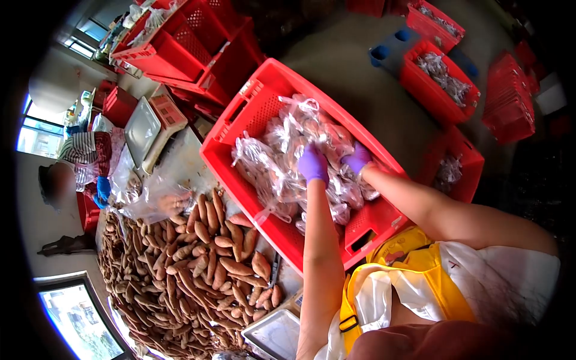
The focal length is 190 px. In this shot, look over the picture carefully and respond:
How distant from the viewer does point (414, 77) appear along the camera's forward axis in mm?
1026

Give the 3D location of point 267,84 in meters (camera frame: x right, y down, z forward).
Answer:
(-0.102, -0.320, 0.552)

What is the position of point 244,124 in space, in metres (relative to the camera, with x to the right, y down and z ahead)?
(-0.196, -0.204, 0.630)

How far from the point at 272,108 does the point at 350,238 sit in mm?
551

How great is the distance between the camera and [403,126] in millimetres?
1308

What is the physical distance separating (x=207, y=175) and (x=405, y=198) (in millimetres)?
669

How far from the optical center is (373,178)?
465mm

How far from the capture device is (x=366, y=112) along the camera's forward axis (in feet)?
4.951

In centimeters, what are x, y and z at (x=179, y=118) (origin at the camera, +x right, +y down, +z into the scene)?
(-53.0, -27.6, 67.1)

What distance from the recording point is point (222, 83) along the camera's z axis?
98.3cm

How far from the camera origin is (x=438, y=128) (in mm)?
1174

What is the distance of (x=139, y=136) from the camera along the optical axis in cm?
64.6

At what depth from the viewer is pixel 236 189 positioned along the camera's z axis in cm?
60.6

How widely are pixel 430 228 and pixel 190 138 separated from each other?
87.4 cm

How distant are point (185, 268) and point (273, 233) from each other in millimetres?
383

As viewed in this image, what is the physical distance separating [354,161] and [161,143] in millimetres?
774

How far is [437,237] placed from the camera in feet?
0.763
